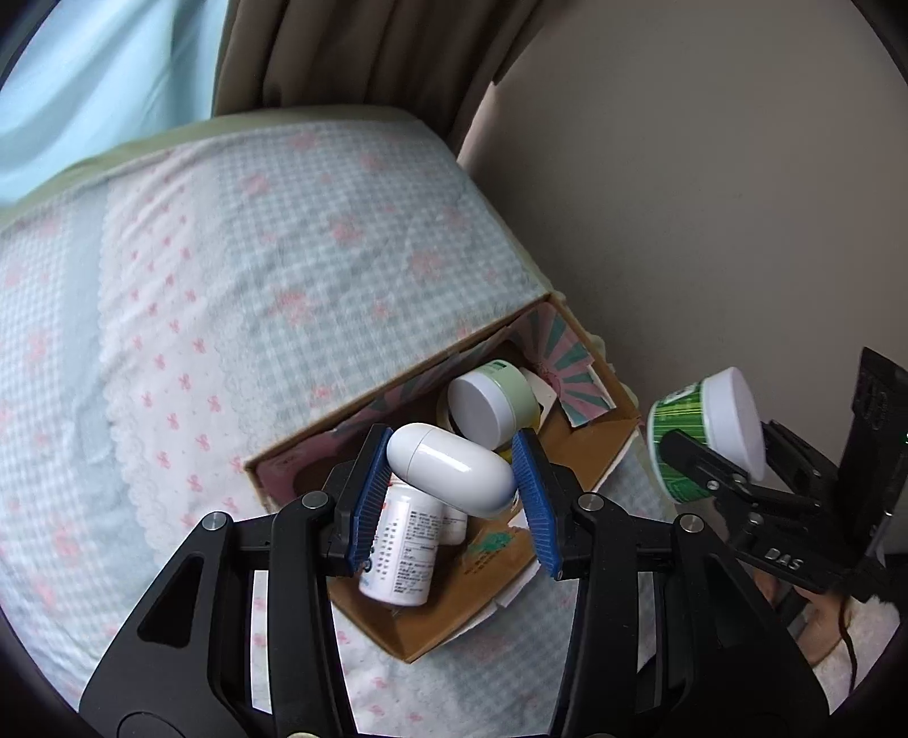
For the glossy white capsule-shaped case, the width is two centimetres.
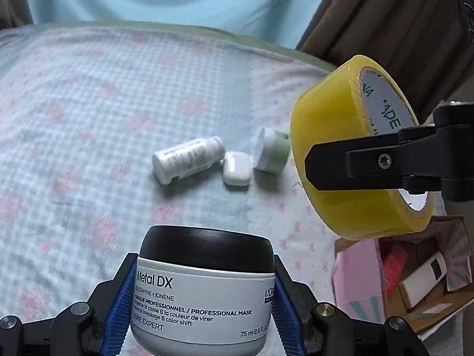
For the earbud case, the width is five centimetres.
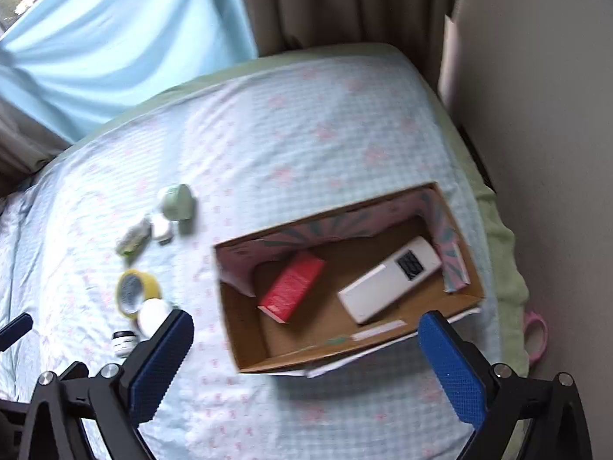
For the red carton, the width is five centimetres.
